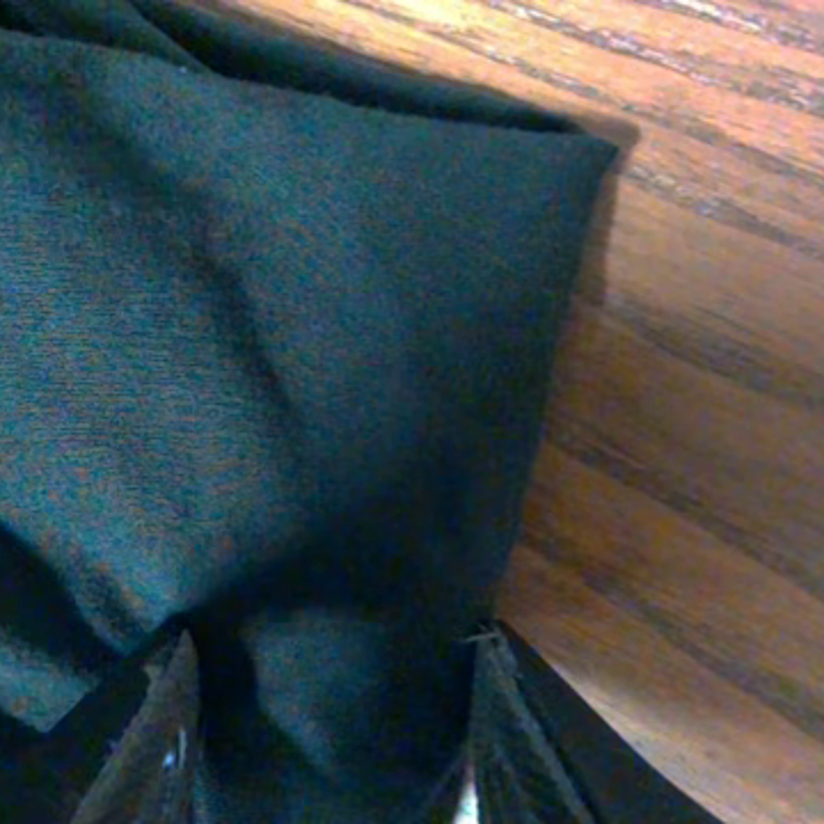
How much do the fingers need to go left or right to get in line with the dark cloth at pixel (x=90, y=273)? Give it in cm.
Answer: left 3.5 cm
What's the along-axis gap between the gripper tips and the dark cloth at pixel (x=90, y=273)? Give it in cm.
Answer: 3.1 cm
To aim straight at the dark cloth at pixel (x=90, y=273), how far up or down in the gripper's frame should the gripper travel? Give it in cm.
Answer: up 4.5 cm
